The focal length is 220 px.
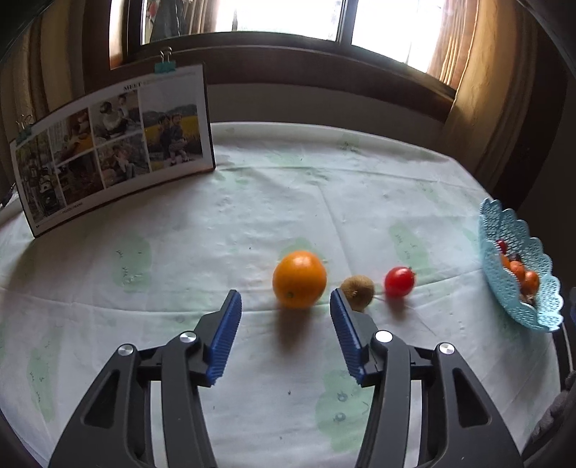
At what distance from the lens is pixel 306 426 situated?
0.098 m

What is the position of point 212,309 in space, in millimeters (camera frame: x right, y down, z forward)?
(-52, 51, 146)

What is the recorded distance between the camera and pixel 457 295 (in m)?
0.171

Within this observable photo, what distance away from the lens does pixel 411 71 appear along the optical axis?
55.9 centimetres

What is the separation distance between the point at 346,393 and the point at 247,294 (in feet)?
0.328

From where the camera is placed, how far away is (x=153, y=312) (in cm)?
13.6

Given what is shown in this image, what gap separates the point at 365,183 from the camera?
0.279 metres

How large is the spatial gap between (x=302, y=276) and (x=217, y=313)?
59 mm

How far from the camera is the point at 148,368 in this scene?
0.060 meters

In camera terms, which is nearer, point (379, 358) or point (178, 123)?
point (379, 358)

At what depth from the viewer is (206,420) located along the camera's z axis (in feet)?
0.307

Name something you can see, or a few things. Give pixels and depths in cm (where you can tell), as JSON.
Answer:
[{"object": "round orange fruit", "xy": [300, 279], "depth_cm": 13.4}, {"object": "light blue lattice plastic basket", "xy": [518, 238]}, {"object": "clipped photo collage board", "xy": [112, 144], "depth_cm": 17.9}, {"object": "pale green-patterned tablecloth", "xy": [252, 216], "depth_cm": 21.3}, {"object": "small fuzzy brown kiwi", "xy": [357, 291], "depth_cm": 14.6}, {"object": "small red tomato", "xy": [400, 282], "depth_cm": 15.7}]

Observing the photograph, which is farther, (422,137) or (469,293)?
(422,137)

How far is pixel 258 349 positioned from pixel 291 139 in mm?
304

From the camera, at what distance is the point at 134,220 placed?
0.630ft

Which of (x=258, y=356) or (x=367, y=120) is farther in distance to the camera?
(x=367, y=120)

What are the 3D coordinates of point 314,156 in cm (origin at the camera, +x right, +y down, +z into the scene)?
(4.3, -12.0, 30.8)

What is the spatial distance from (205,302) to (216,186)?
0.140 m
